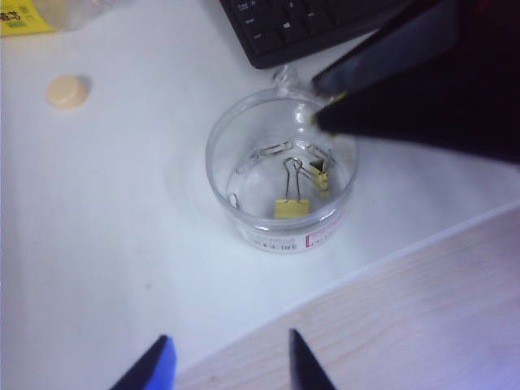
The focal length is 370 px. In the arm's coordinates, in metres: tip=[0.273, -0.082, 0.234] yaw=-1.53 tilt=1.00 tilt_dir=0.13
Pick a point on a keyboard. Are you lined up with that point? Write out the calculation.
Keyboard: pixel (279, 32)
Going straight down, the gripper lands at: (289, 378)
Error right in the picture: about -0.001 m
Error up in the picture: about 0.273 m
Picture right, in the arm's axes = (cos(yaw), sin(yaw)) = (cos(-1.53), sin(-1.53)) = (0.041, -0.999)
Picture up, in the arm's axes = (-sin(yaw), cos(yaw)) = (0.999, 0.041)
Move = error right * picture right + error up * picture up = -0.001 * (0.041, -0.999) + 0.273 * (0.999, 0.041) = (0.273, 0.012) m
Goal = tip + move = (0.273, -0.082) + (0.273, 0.012) = (0.546, -0.070) m
Length of the move = sqrt(0.273^2 + 0.012^2) = 0.273 m
Lined up (within 0.02 m)? 0.273 >= 0.02, so no
